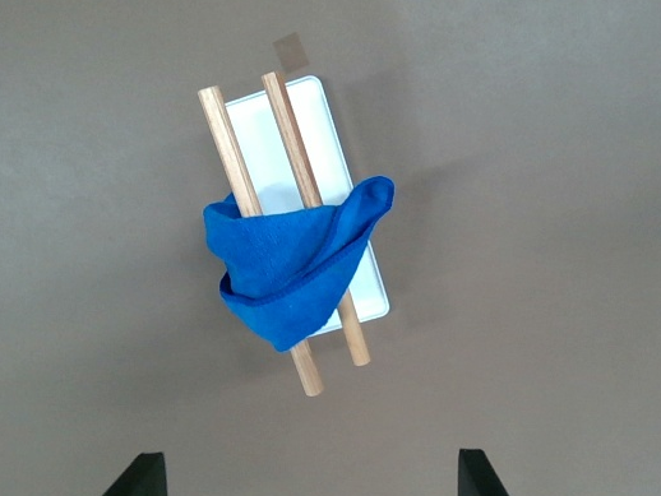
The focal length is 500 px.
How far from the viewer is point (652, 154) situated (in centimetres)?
46.3

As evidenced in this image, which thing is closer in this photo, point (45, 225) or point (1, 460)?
point (45, 225)

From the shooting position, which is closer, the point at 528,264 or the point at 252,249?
the point at 252,249

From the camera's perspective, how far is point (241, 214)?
359 mm

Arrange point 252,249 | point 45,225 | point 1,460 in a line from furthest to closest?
point 1,460
point 45,225
point 252,249

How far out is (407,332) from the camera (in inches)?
20.19

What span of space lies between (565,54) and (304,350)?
351 millimetres

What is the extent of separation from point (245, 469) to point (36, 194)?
0.369 metres

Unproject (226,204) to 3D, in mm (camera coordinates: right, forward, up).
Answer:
(-84, 407, 35)

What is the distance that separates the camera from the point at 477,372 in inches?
20.48

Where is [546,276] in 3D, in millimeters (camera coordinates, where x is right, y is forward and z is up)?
(219, 493, -29)

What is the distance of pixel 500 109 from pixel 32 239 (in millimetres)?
477

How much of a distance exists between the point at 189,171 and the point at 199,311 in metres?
0.144

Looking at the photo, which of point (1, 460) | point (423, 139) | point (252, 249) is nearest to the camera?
point (252, 249)

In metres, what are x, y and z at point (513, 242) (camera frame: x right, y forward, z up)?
(0.182, 0.487, 0.005)

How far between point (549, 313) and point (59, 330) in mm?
517

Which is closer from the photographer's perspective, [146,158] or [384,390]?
[146,158]

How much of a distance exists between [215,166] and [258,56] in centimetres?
10.8

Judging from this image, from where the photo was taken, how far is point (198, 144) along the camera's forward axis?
1.573 feet

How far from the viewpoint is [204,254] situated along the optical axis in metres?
0.503

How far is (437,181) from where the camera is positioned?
0.477m

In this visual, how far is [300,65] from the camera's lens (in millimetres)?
459

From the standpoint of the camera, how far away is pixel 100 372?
538 millimetres
